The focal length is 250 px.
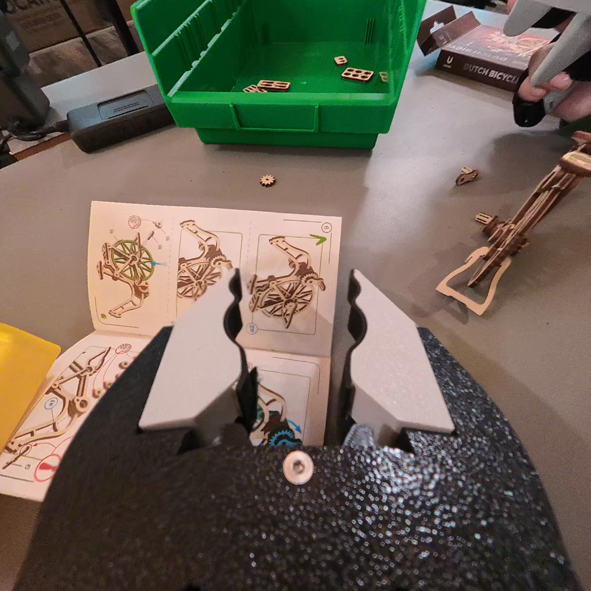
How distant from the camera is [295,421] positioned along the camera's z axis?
0.440 ft

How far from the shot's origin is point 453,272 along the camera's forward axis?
0.16 metres

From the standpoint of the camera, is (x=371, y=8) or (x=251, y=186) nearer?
(x=251, y=186)

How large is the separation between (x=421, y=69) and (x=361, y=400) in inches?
17.24

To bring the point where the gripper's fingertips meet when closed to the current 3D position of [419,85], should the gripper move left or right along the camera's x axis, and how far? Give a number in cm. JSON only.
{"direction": "right", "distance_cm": 15.3}

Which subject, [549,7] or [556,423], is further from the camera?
[549,7]

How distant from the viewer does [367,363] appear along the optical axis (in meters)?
0.08

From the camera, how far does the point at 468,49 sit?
300 millimetres

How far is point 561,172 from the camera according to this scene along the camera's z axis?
0.370 ft

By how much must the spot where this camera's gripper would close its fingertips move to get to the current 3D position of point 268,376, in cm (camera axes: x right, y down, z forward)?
(-1.6, 6.3, -0.6)

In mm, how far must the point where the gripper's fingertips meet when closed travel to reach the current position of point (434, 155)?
202

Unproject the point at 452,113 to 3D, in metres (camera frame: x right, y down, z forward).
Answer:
(0.173, -0.200, 0.273)

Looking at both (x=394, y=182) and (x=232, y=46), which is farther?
(x=232, y=46)

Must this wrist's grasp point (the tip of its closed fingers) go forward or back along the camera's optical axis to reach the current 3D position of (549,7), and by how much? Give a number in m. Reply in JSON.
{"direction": "forward", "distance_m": 0.028}

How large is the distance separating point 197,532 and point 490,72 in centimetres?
45.7

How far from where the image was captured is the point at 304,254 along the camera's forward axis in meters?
0.15

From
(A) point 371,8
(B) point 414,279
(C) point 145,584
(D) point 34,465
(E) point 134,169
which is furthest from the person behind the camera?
(A) point 371,8

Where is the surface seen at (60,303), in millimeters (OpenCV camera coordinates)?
(-176, 6, 186)

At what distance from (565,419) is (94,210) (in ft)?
0.96

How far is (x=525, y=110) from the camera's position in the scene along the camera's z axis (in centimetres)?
23.0

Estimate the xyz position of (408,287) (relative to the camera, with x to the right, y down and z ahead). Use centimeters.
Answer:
(8.0, -0.6, 17.5)

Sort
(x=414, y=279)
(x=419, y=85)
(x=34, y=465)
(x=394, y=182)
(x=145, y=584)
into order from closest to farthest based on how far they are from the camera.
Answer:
1. (x=145, y=584)
2. (x=34, y=465)
3. (x=414, y=279)
4. (x=394, y=182)
5. (x=419, y=85)

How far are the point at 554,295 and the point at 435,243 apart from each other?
8.0 centimetres

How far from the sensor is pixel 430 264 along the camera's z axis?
0.18 metres

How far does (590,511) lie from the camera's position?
11.3cm

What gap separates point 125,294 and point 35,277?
4.27 inches

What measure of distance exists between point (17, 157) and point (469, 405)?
47.4cm
